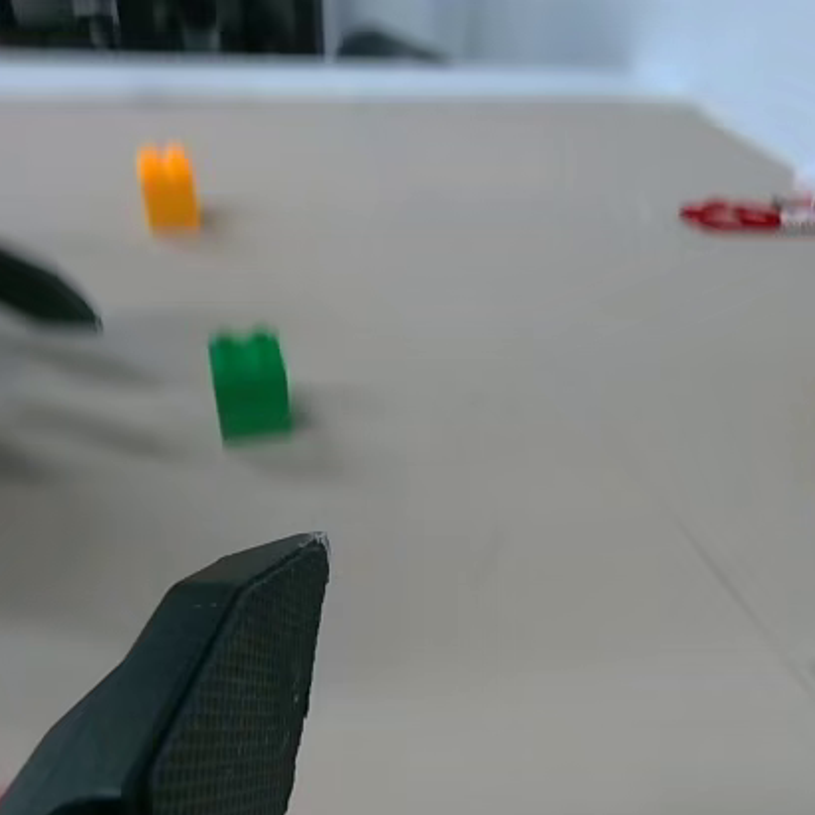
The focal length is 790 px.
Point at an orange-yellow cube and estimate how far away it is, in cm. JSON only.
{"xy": [165, 173], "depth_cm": 47.3}
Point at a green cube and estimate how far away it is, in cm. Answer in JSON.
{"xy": [248, 371], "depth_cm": 33.0}
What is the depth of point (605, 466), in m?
0.362
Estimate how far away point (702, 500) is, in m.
0.352
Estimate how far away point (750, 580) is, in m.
0.314
